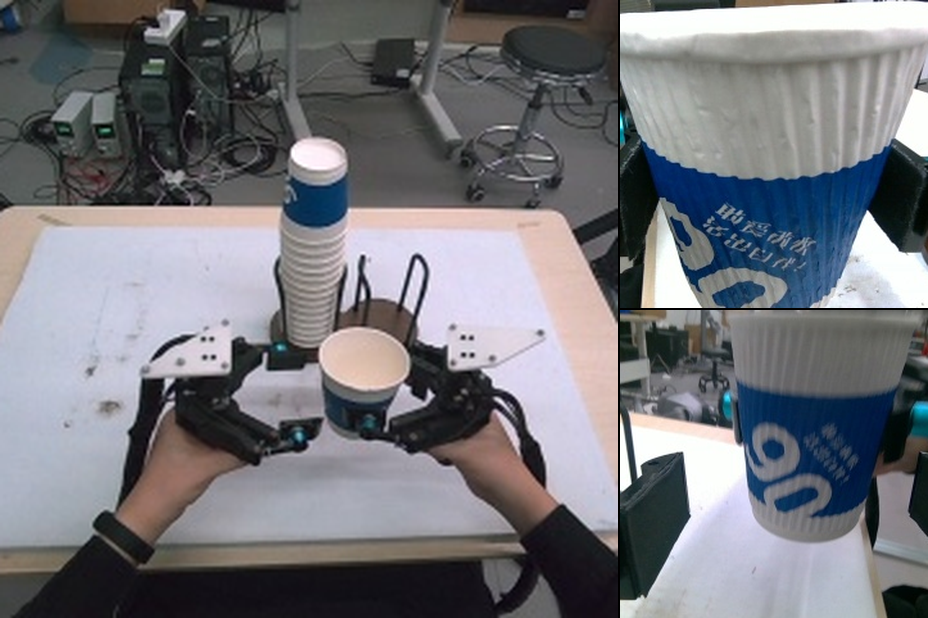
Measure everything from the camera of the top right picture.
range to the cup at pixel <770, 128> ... 5.5 centimetres
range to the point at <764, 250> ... 7.4 centimetres
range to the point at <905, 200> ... 8.4 centimetres
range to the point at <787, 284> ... 8.3 centimetres
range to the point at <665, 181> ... 7.1 centimetres
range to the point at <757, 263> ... 7.7 centimetres
